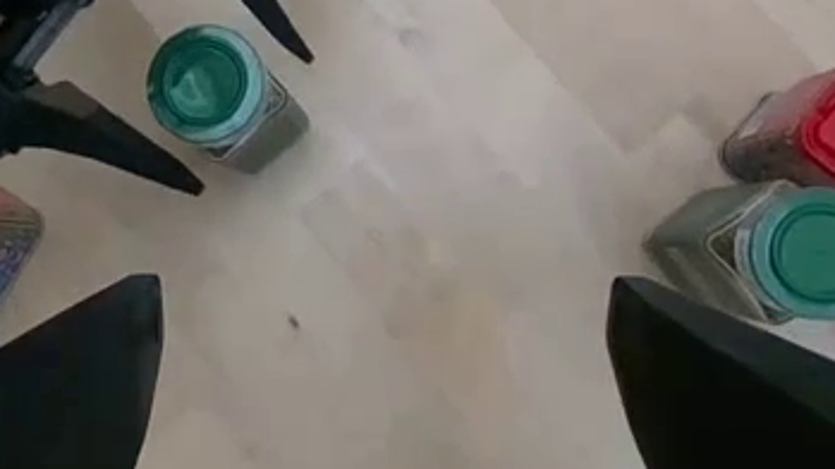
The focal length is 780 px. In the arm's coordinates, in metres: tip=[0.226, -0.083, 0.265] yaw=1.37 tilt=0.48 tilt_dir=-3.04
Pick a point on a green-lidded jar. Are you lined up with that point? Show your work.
Green-lidded jar: pixel (221, 104)
Where the gripper would land: (420, 264)
Offset right in the picture ≈ -0.071 m
Offset up in the picture ≈ 0.061 m
Picture right, in the arm's axes = (cos(yaw), sin(yaw)) = (cos(1.37), sin(1.37)) = (0.199, 0.980)
Picture up, in the arm's axes = (-sin(yaw), cos(yaw)) = (-0.980, 0.199)
Move = offset right × picture right + offset up × picture up = -0.071 × (0.199, 0.980) + 0.061 × (-0.980, 0.199) = (-0.074, -0.057) m
Goal = tip + move = (0.226, -0.083) + (-0.074, -0.057) = (0.152, -0.140) m
Length of the move = √((-0.074)² + (-0.057)²) = 0.093 m
Lined up (within 0.02 m)? 0.093 ≥ 0.02, so no
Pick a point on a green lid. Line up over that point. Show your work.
Green lid: pixel (817, 250)
Where the gripper would land: (420, 264)
Offset right in the picture ≈ 0.133 m
Offset up in the picture ≈ 0.008 m
Picture right, in the arm's axes = (cos(yaw), sin(yaw)) = (cos(1.37), sin(1.37)) = (0.199, 0.980)
Picture up, in the arm's axes = (-sin(yaw), cos(yaw)) = (-0.980, 0.199)
Move = offset right × picture right + offset up × picture up = 0.133 × (0.199, 0.980) + 0.008 × (-0.980, 0.199) = (0.019, 0.132) m
Goal = tip + move = (0.226, -0.083) + (0.019, 0.132) = (0.245, 0.049) m
Length of the move = √(0.019² + 0.132²) = 0.133 m
Lined up before the move (within 0.02 m)? 0.133 ≥ 0.02, so no
